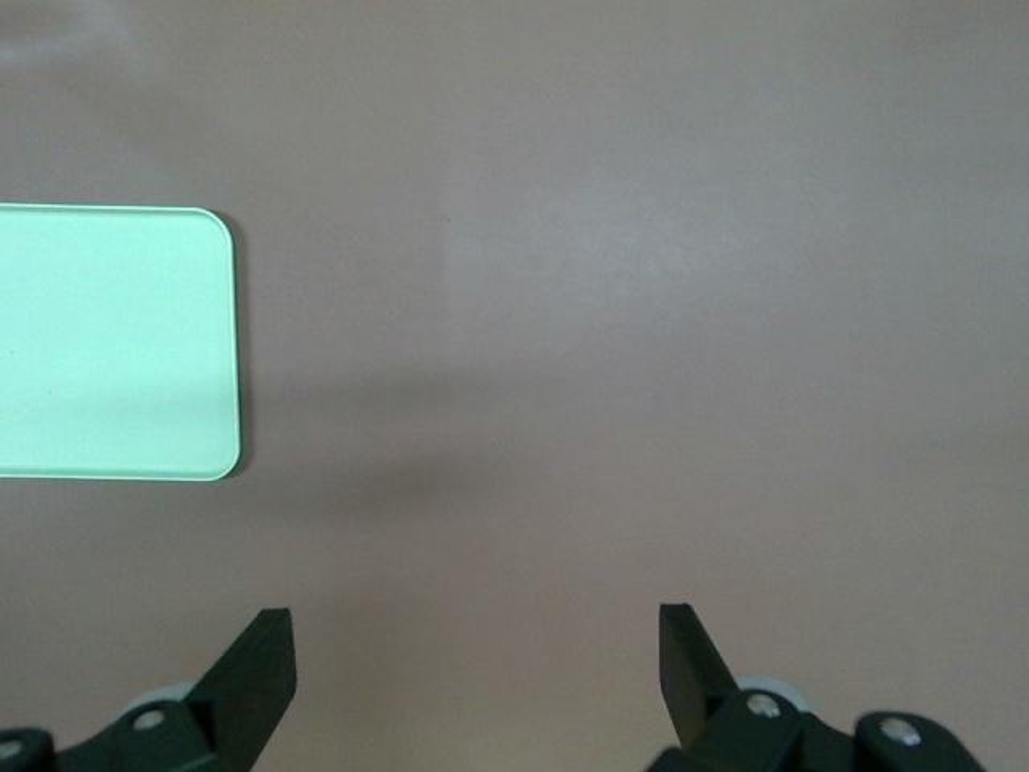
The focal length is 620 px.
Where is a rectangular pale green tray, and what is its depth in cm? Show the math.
Location: (119, 381)
Edges: (119, 208), (119, 476)
Size in pixels = 476 - 208 = 268 px
Physical size ≈ 26.5 cm
Distance from the camera = focal length * physical size / size in pixels = 620 * 26.5 / 268 = 61.3 cm
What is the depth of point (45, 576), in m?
0.644
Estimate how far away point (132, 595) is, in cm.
64.7
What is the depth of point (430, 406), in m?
0.618
